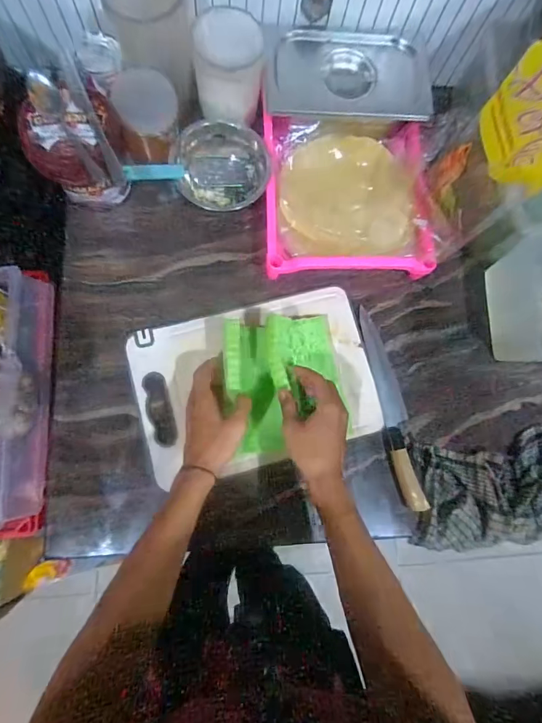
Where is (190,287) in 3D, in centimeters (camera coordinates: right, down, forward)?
(-13.0, -12.0, 62.7)

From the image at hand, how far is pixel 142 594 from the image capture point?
1.199 feet

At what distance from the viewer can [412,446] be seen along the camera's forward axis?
60.0 cm

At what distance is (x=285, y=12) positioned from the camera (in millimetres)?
593

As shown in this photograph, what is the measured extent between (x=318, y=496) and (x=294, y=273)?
1.119 feet

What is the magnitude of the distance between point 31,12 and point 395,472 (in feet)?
2.880

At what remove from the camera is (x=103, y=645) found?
0.331 m

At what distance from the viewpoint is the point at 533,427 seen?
2.033 ft

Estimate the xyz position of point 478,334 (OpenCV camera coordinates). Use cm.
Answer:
(34.0, -4.5, 63.7)

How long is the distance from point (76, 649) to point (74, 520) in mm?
269

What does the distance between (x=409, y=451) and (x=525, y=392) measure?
0.218 meters

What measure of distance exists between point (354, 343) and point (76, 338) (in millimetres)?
427

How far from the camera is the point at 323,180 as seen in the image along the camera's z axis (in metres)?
0.641

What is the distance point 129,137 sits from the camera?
21.83 inches

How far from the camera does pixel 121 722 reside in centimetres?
31.7

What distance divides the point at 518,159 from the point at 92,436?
2.196 ft

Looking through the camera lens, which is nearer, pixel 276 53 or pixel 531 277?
pixel 276 53

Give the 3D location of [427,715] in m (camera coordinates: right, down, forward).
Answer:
(0.132, 0.299, 0.327)

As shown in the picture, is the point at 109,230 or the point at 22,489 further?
the point at 109,230

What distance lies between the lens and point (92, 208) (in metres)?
0.616
